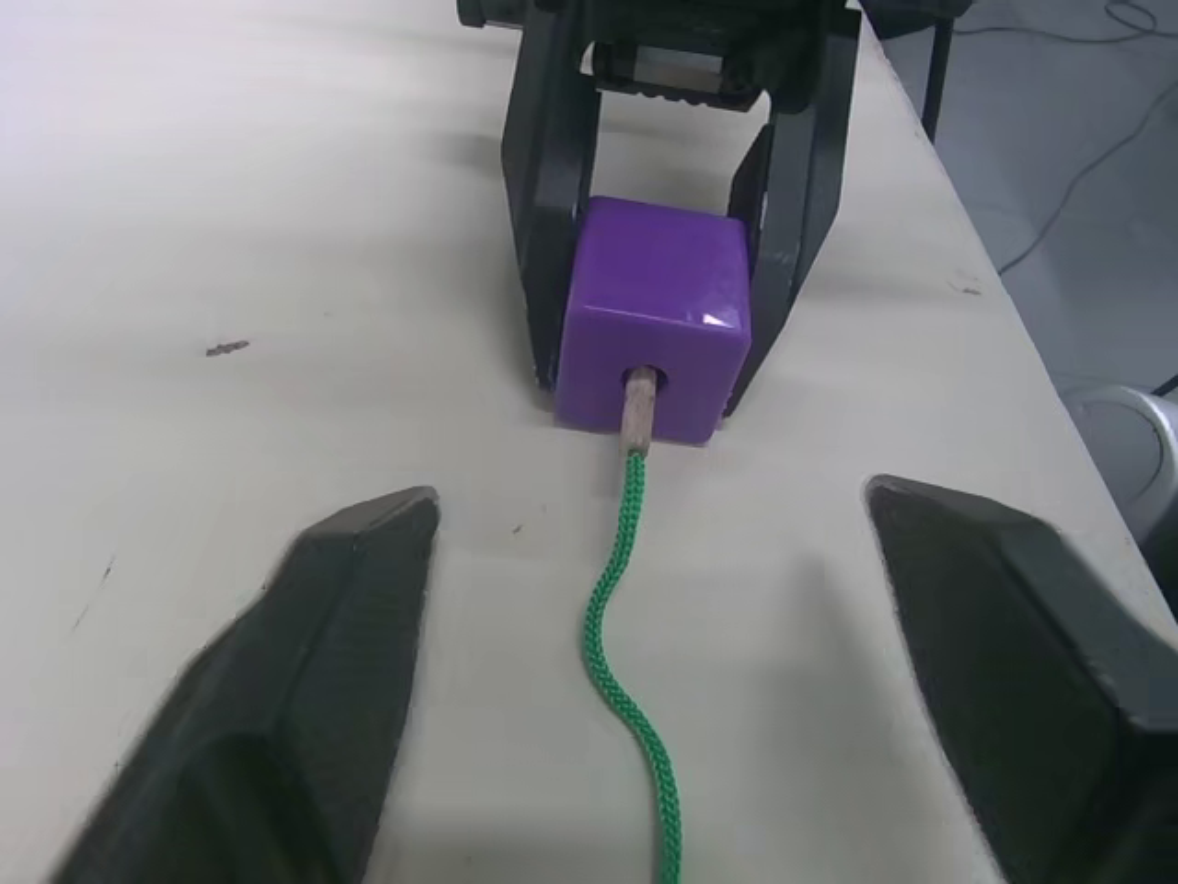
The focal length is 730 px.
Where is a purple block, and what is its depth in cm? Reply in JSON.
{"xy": [659, 275], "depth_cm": 11.1}
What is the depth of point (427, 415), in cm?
12.1
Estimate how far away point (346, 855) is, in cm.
6.4
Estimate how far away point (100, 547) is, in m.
0.10
